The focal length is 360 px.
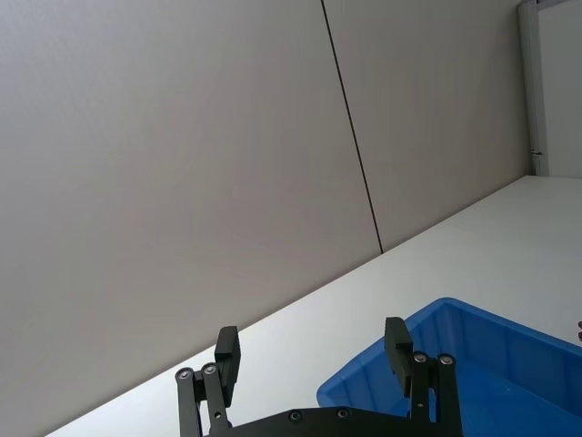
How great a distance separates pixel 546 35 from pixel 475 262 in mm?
447

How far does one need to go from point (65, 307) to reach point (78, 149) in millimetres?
191

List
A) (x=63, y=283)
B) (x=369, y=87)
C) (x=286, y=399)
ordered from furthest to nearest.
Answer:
(x=369, y=87) → (x=63, y=283) → (x=286, y=399)

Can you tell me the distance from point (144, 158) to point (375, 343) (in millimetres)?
349

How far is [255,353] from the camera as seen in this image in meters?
0.477

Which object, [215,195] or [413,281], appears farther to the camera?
[413,281]

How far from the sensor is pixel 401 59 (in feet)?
2.003

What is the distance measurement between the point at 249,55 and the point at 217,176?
17.5 cm

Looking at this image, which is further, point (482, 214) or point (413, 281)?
point (482, 214)

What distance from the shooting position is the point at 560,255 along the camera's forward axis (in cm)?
50.6

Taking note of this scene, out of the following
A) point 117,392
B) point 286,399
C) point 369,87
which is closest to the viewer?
point 286,399

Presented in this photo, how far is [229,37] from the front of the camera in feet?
1.589

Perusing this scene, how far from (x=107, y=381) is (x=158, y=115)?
353mm

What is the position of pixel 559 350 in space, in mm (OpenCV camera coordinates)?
(209, 108, 278)

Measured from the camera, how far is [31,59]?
0.391 m

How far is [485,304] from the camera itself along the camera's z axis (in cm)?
45.2

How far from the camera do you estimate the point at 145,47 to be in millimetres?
440

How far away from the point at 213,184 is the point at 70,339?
0.862 ft

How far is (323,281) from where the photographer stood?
0.610 m

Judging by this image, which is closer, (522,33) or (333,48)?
(333,48)

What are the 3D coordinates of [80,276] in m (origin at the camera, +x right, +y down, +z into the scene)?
(-0.260, 0.077, 0.436)

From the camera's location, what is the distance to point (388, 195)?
0.649m

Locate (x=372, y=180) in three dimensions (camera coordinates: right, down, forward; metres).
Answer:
(0.139, -0.057, 0.627)
